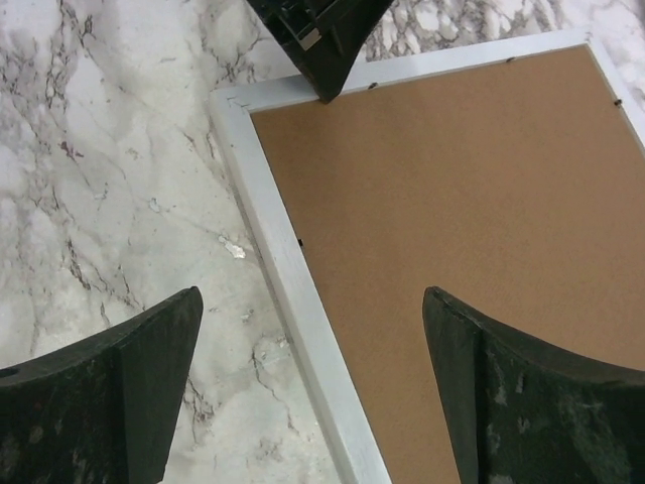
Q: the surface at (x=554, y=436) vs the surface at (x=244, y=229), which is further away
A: the surface at (x=244, y=229)
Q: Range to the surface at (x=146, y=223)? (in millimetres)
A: 231 mm
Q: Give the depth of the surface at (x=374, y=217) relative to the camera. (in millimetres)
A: 249 mm
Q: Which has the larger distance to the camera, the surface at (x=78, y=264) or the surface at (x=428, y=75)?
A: the surface at (x=428, y=75)
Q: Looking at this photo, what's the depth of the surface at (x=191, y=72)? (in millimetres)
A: 263 mm
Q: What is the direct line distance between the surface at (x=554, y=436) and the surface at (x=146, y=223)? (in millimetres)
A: 225 mm
